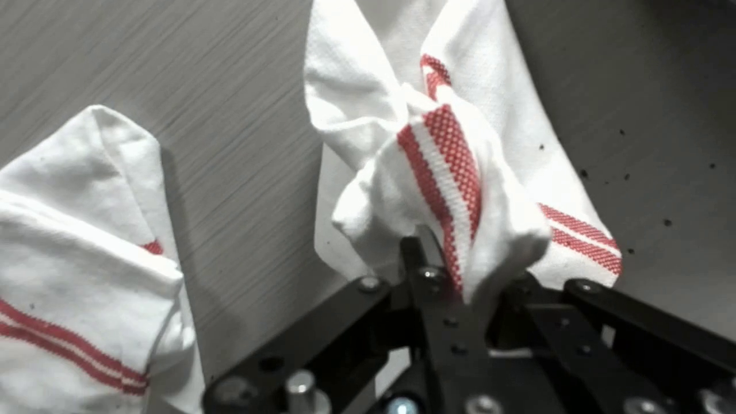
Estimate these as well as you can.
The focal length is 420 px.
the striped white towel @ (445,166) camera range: 13 centimeters.
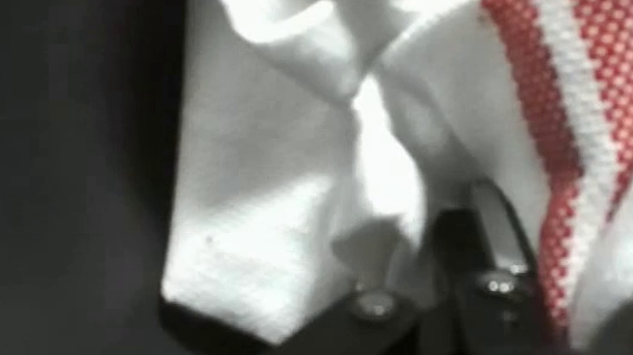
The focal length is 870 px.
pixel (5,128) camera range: 17 centimeters.
